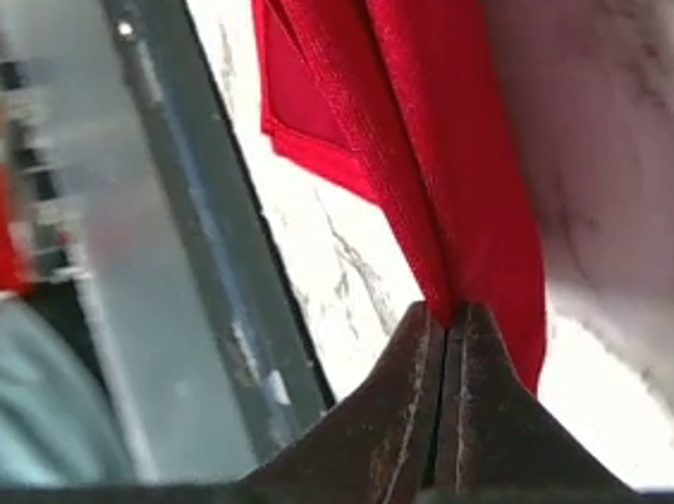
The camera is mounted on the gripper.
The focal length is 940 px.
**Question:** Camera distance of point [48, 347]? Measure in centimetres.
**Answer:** I'd estimate 113.8 cm.

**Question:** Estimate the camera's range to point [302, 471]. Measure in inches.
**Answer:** Around 3.3 in.

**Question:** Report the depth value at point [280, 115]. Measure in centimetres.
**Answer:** I'd estimate 32.5 cm.

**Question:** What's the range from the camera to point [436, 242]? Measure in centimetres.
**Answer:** 13.9 cm, roughly.

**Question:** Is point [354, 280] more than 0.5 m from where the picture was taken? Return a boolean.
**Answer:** false

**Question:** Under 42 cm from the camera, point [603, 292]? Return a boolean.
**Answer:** true

